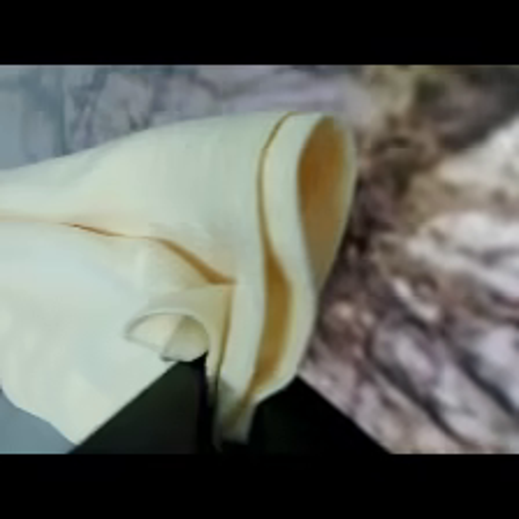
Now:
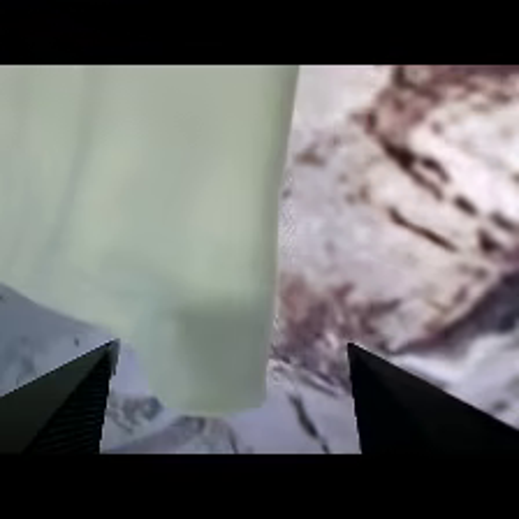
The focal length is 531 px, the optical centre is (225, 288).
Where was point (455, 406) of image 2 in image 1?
on the gripper
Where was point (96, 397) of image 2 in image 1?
on the gripper
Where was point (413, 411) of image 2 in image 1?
on the gripper
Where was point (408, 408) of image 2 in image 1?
on the gripper
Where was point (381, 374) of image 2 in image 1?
on the gripper
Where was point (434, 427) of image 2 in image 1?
on the gripper
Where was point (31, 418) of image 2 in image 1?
on the gripper
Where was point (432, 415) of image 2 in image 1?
on the gripper
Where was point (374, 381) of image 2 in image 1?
on the gripper
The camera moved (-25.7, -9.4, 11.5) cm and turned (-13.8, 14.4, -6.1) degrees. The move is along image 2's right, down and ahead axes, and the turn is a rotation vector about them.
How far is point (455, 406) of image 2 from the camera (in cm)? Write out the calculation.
Match in image 1: it moves with the camera, so can't triangulate
Depth ≈ 14.8 cm
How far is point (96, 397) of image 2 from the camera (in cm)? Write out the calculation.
Match in image 1: it moves with the camera, so can't triangulate
Depth ≈ 17.1 cm
